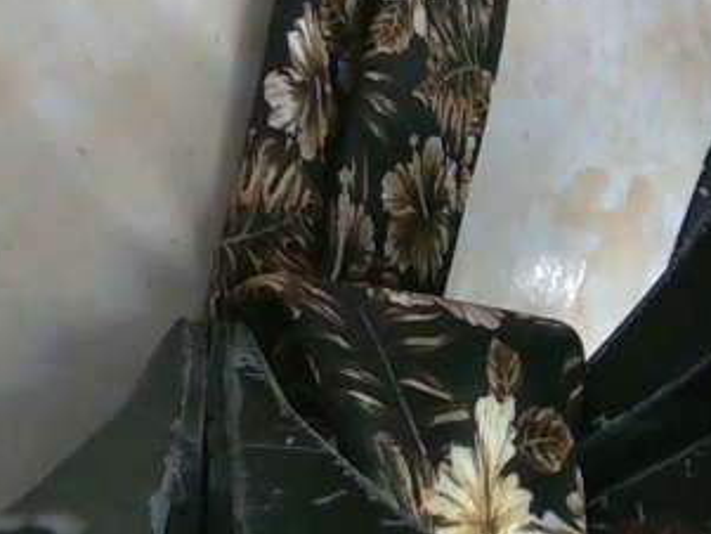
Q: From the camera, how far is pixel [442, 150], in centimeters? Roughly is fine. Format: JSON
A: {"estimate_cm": 19}
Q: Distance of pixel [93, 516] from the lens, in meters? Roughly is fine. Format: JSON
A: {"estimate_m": 0.08}
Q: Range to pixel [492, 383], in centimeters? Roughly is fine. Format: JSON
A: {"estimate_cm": 14}
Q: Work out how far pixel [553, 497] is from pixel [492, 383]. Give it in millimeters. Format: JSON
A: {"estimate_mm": 18}
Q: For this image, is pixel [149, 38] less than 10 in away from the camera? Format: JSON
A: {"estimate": true}
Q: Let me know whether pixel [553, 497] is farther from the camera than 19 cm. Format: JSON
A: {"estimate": false}
